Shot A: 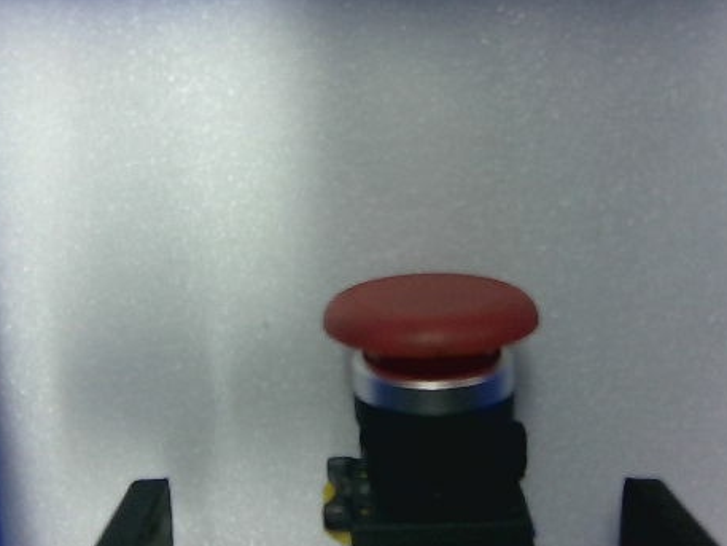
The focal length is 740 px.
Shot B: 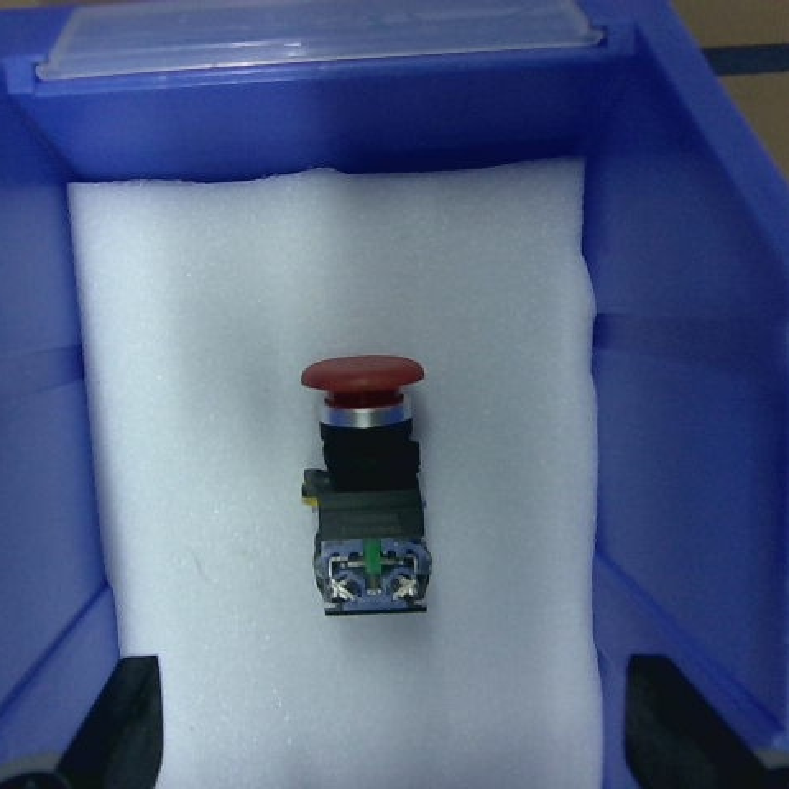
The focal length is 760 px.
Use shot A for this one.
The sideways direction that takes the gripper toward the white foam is left.
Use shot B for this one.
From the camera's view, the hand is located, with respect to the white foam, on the right.
